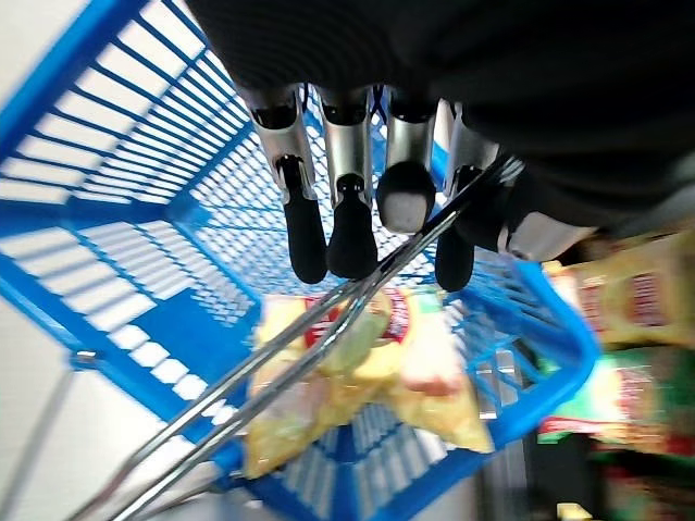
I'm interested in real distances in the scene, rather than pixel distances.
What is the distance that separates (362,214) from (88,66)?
191 millimetres

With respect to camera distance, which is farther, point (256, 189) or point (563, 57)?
point (256, 189)

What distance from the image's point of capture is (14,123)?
194 millimetres

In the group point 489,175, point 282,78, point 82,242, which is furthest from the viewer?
point 82,242

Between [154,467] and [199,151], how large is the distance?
0.310 metres

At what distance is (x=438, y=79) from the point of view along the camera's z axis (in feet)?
0.197

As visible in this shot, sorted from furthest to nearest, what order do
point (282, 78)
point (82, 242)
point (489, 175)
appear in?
point (82, 242), point (489, 175), point (282, 78)

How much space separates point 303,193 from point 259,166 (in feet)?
0.915

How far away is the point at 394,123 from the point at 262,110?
0.133 feet

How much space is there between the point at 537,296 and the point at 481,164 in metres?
0.153

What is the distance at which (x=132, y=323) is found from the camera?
0.906 feet

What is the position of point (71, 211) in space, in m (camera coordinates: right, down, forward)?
(-0.228, -0.040, 0.290)

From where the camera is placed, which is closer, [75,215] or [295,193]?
[295,193]

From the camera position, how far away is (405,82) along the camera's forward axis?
68mm

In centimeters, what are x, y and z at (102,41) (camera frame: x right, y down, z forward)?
(-13.1, -11.7, 19.2)

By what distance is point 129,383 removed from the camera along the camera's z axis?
22.7 centimetres

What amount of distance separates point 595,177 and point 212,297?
362 mm

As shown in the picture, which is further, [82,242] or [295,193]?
[82,242]

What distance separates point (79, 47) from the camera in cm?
18.6

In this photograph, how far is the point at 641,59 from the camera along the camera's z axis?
0.044 meters

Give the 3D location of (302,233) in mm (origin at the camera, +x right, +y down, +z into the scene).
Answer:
(-17, -10, 132)

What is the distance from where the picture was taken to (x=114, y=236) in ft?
1.053

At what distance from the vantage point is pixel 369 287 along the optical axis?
0.408 ft
